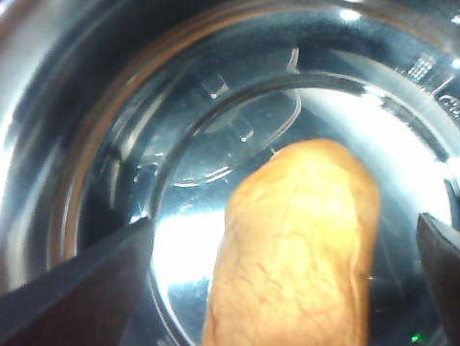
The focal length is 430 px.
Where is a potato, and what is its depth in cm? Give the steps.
Pixel: (289, 293)
Edge pixels: (221, 243), (371, 258)
Apparent size = √((371 − 221)² + (258 − 243)²) = 151 px
Physical size ≈ 4.2 cm
Depth = focal length × physical size / apparent size = 430 × 4.2 / 151 = 12.0 cm
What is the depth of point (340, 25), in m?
0.169
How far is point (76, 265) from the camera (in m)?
0.094
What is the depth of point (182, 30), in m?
0.166
